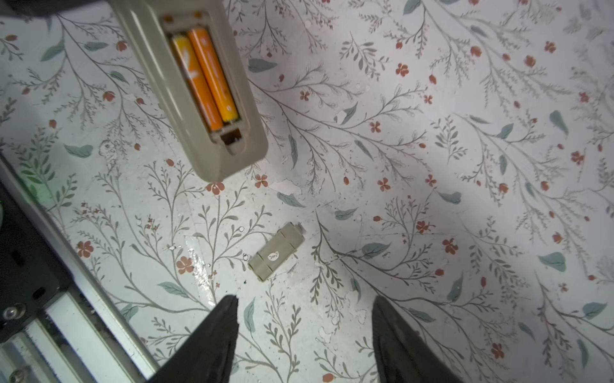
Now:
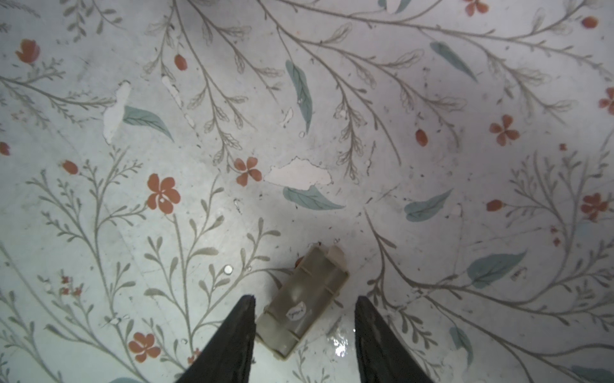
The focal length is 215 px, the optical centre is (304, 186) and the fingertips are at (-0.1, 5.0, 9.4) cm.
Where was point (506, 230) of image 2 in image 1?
[381, 232]
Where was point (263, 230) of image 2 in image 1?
[263, 211]
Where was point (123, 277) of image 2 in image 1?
[183, 224]
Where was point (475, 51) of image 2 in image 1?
[373, 147]
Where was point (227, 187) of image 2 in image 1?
[249, 187]
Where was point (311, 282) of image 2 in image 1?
[283, 241]
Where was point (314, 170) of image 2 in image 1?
[294, 186]
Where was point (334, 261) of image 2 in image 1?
[297, 233]
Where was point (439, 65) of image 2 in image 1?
[357, 150]
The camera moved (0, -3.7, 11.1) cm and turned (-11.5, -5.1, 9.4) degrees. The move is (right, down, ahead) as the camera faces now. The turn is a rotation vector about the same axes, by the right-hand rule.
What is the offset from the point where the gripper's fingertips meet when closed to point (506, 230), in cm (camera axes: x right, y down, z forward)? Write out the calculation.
In image 1: (381, 232)
Lens distortion: small
With the camera's turn undone = (381, 232) rotated by (11.5, 5.1, -9.4) degrees = (405, 174)
Disparity in x = 405 − 506 = -101 px
Pixels from centre = 405 − 304 = 101 px
Depth = (focal length × move right − pixels from centre × move ahead) ÷ disparity = (215 × 0 − 101 × 11.1) ÷ (-101) = (0 − 1121.1) ÷ (-101) = -1121.1 ÷ (-101) = 11.1 cm
Right of the camera = (x − centre x) × depth ÷ focal length = (506 − 304) × 11.1 ÷ 215 = 10.4 cm
Down from the camera = (y − centre y) × depth ÷ focal length = (230 − 186) × 11.1 ÷ 215 = 2.3 cm
From the fingertips = (right, down, depth) − fingertips = (10.4, 2.3, 11.1) − (-0.1, 5.0, 9.4) = (10.5, -2.7, 1.7) cm
Would the fingertips close on that exact spot? no
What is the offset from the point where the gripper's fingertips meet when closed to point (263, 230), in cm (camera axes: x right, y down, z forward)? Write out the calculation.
In image 1: (263, 211)
Lens distortion: small
With the camera's turn undone = (263, 211) rotated by (11.5, 5.1, -9.4) degrees = (284, 173)
Disparity in y = 173 − 230 = -57 px
Pixels from centre = 173 − 186 = -13 px
Depth = (focal length × move down − pixels from centre × move ahead) ÷ disparity = (215 × (-3.7) − (-13) × 11.1) ÷ (-57) = (-795.5 − (-144.3)) ÷ (-57) = -651.2 ÷ (-57) = 11.4 cm
Right of the camera = (x − centre x) × depth ÷ focal length = (263 − 304) × 11.4 ÷ 215 = -2.2 cm
Down from the camera = (y − centre y) × depth ÷ focal length = (230 − 186) × 11.4 ÷ 215 = 2.3 cm
From the fingertips = (right, down, depth) − fingertips = (-2.2, 2.3, 11.4) − (-0.1, 5.0, 9.4) = (-2.1, -2.7, 2.0) cm
Would the fingertips close on that exact spot? no
